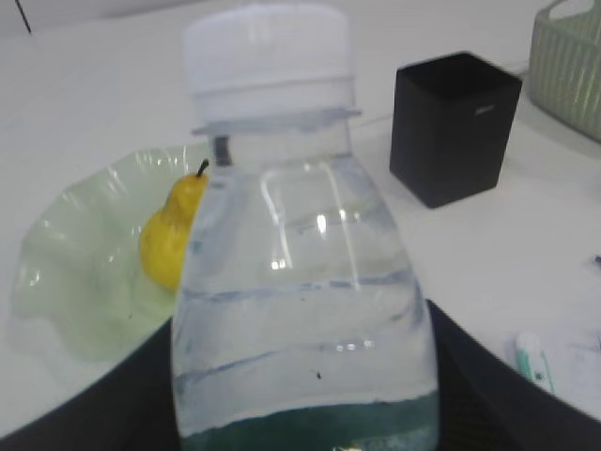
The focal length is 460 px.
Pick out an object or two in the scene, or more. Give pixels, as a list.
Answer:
- bottle (300, 282)

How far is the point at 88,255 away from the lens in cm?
36.7

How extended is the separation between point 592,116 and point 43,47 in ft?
2.66

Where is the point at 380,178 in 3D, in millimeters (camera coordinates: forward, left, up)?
(452, -78, 31)

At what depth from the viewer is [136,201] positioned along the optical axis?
0.40m

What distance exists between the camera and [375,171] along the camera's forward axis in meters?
0.46

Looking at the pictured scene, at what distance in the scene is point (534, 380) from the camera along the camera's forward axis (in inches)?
10.76

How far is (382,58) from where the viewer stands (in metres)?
0.66

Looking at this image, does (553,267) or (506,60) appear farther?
(506,60)

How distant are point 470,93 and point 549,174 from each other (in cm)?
14.8

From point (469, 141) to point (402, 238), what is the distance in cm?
9.5

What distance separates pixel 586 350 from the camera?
29.7 cm

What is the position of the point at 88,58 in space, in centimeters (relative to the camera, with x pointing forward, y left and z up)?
(73.3, 33.3, 23.8)

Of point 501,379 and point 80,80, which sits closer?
point 501,379

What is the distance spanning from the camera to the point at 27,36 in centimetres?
83.8

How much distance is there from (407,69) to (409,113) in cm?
3.6

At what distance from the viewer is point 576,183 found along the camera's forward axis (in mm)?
425
